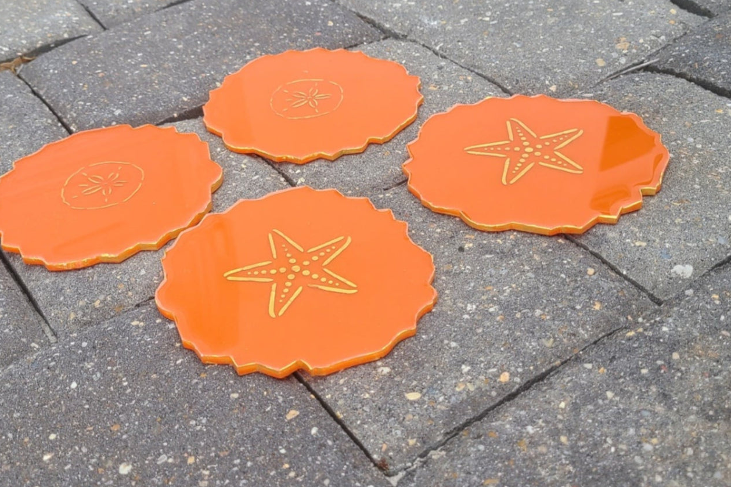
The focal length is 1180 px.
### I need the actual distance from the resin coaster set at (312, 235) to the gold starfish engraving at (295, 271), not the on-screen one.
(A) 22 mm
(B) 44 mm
A

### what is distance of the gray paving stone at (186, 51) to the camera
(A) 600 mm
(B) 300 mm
A

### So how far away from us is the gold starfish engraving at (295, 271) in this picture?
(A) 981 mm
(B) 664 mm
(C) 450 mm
C

